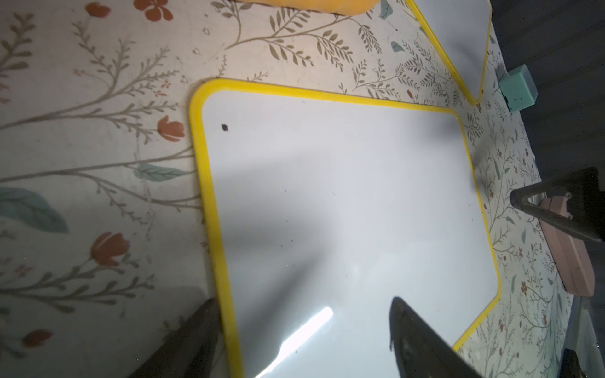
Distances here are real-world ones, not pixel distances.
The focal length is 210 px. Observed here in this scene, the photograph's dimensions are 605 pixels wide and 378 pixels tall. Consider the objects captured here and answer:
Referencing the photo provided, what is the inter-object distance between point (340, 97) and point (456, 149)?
0.592 ft

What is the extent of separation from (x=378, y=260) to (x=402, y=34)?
0.735 feet

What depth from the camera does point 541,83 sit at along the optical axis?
0.43 meters

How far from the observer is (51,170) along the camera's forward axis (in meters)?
0.08

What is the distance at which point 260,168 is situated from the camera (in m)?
0.12

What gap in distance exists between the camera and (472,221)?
0.24m

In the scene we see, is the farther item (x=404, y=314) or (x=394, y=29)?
(x=394, y=29)

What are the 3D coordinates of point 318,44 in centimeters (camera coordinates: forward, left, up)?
(16.0, -1.2, 10.2)

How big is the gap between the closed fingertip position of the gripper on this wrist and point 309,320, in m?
0.03

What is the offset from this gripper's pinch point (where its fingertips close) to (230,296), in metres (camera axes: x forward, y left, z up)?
(0.007, 0.034, 0.002)

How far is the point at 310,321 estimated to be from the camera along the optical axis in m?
0.12

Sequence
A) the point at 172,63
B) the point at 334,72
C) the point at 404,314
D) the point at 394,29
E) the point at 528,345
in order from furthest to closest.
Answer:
the point at 528,345 > the point at 394,29 > the point at 334,72 > the point at 172,63 > the point at 404,314

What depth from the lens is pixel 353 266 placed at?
5.69 inches

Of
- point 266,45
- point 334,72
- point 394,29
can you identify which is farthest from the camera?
point 394,29

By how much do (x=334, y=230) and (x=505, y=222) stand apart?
12.07 inches

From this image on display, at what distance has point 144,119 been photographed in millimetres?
95

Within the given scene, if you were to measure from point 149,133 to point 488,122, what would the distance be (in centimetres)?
43.0

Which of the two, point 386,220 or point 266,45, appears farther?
point 386,220

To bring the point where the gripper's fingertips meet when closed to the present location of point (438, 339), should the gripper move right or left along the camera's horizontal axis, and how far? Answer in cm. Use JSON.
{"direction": "right", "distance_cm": 4.5}

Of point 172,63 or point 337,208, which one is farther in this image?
point 337,208

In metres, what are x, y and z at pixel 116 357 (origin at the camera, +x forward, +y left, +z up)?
(0.079, 0.069, -0.059)

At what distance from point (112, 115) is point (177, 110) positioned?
2.5 centimetres

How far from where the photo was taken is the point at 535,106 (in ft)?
1.44

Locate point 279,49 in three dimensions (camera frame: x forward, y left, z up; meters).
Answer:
(0.140, 0.015, 0.086)

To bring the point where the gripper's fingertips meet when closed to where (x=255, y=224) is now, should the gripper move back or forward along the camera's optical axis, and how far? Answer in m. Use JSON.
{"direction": "forward", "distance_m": 0.018}

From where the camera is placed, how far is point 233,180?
11.2 centimetres

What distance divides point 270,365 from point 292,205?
77 millimetres
